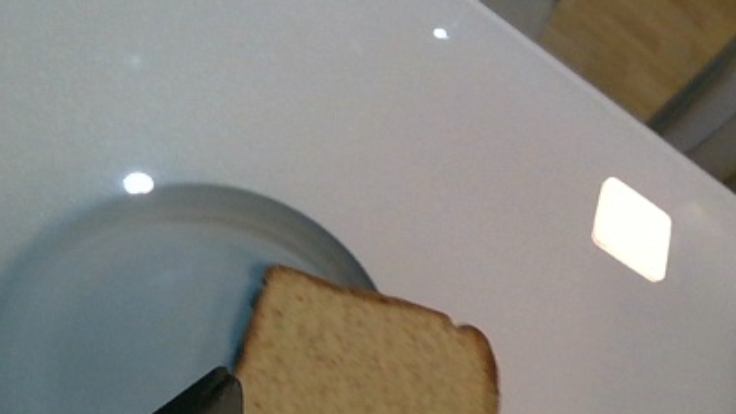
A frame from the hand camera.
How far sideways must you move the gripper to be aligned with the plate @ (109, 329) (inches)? 7 inches to the left or so.
